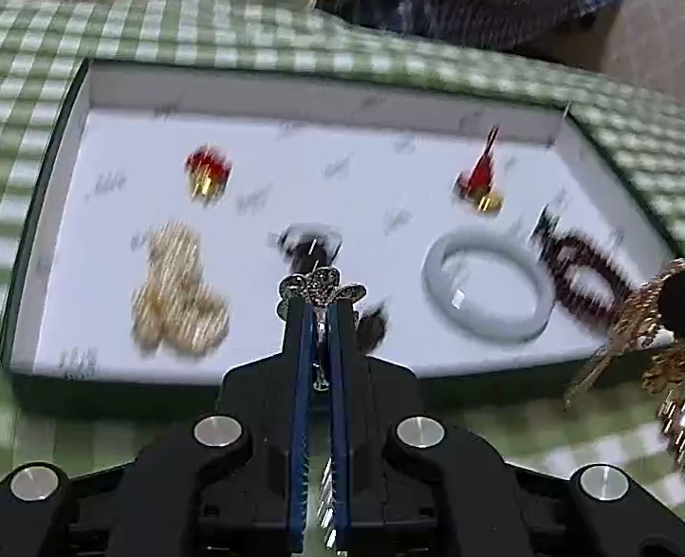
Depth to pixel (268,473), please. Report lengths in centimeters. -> 7.8
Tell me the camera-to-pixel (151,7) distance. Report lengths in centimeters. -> 42.7
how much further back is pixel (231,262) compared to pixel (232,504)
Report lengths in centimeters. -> 19.2
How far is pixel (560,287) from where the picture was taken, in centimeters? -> 29.5
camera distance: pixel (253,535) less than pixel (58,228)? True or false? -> true
